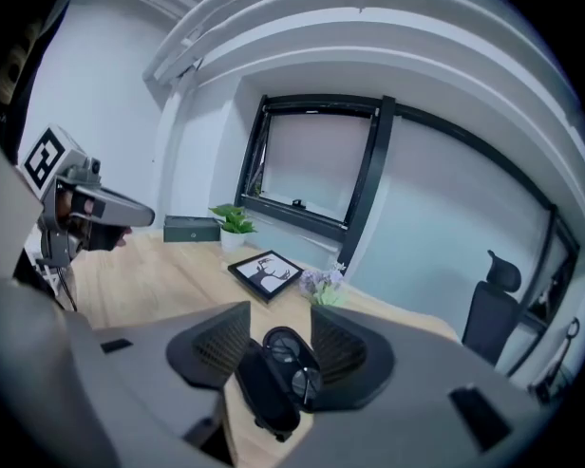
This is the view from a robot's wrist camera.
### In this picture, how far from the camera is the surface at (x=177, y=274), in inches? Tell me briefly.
Seen from the camera, the surface at (x=177, y=274) lies at a depth of 13.1in.

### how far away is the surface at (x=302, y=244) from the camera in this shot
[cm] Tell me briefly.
The distance from the camera to the surface at (x=302, y=244) is 102.0cm.

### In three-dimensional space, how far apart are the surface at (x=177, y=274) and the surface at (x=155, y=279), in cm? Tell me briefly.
The direct distance between the surface at (x=177, y=274) and the surface at (x=155, y=279) works out to 6.4cm.

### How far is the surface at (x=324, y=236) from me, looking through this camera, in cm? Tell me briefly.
Relative to the camera, the surface at (x=324, y=236) sits at a depth of 94.2cm.

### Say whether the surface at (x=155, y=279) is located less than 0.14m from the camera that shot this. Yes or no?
no

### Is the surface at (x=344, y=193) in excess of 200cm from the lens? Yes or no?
no

